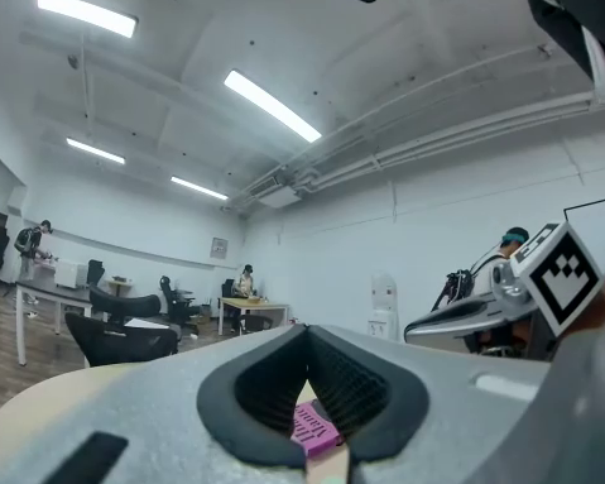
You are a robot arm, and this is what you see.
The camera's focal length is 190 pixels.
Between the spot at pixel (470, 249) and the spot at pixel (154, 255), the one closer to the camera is the spot at pixel (470, 249).
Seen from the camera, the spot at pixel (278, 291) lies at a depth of 3.98 meters.
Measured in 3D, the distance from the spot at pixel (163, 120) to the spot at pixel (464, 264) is 4.92 meters.
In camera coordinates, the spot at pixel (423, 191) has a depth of 2.37 meters.
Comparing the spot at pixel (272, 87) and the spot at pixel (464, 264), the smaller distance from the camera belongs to the spot at pixel (464, 264).
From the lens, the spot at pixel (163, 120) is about 2.49 meters away.
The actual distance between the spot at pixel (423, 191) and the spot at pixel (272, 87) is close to 2.60 meters.
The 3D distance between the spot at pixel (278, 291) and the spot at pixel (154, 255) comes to 3.09 meters.
